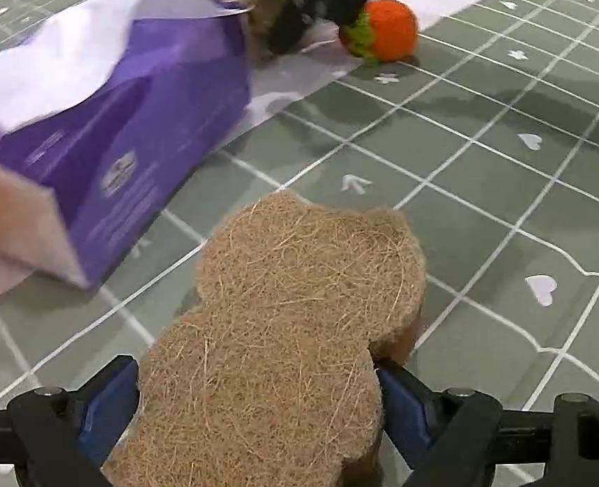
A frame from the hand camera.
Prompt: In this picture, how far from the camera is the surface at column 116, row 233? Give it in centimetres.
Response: Close to 20.6 cm.

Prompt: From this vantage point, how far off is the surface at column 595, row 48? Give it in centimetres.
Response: About 33.9 cm from the camera.

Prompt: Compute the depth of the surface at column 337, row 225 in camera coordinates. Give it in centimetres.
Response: Roughly 16.4 cm from the viewpoint.

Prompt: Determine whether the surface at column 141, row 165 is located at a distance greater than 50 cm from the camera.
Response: No.

